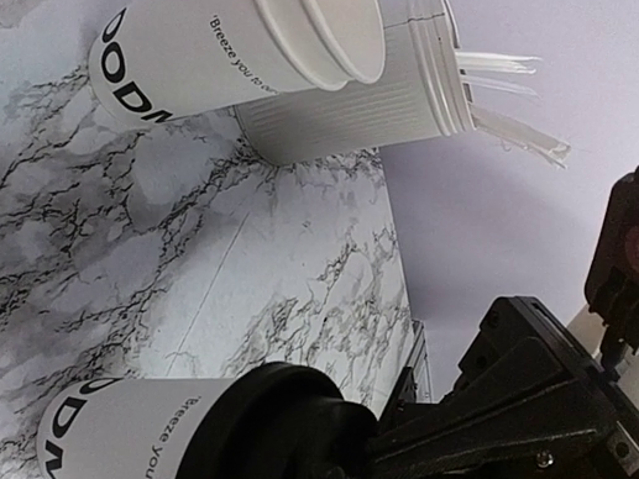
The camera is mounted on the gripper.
The camera sees the spot at (160, 461) at a depth of 92 millimetres.
The range from the camera to the spot at (440, 291) is 667 millimetres.
Relative to the camera, the spot at (302, 433) sits at a depth of 97 millimetres.
The spot at (113, 56) has a depth from the camera of 162 millimetres.
